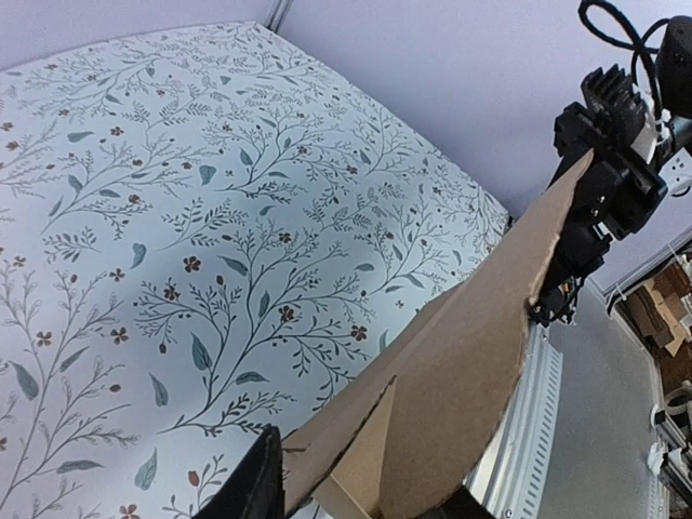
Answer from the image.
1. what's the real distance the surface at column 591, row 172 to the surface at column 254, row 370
294 millimeters
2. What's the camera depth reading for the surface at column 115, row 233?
289 millimeters
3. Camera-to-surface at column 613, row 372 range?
541 millimeters
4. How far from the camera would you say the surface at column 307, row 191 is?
438 millimeters
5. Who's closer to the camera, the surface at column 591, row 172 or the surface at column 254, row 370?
The surface at column 591, row 172
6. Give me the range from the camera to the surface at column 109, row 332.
240 millimeters
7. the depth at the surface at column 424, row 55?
662 millimeters
